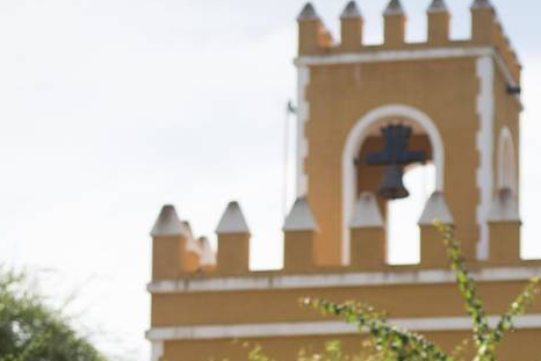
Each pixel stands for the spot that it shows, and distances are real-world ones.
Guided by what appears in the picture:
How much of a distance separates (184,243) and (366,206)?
2.61 metres

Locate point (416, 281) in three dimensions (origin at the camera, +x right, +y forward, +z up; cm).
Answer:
(173, 2099, -120)

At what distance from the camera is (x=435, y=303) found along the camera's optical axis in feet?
68.5

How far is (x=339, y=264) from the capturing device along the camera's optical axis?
2210 cm

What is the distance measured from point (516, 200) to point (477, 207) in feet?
2.47

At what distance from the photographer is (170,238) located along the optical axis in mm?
22131

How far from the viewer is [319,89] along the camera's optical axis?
76.3ft

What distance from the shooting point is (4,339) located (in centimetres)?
2789

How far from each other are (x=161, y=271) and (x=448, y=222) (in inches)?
149

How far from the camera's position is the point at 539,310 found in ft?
67.1

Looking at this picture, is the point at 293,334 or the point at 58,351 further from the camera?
the point at 58,351

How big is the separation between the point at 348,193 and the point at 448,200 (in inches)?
51.8

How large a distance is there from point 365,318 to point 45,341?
13.2 metres

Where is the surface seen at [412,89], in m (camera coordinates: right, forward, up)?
(1.84, 22.89, 1.17)

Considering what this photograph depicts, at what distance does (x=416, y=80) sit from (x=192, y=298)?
13.5 ft

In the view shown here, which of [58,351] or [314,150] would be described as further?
[58,351]

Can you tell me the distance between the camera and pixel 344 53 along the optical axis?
76.3ft

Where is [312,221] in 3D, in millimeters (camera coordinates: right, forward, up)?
(514, 21492, -493)

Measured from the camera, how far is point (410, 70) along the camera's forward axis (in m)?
23.0

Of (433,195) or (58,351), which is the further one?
(58,351)

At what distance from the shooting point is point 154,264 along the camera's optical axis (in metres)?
22.1
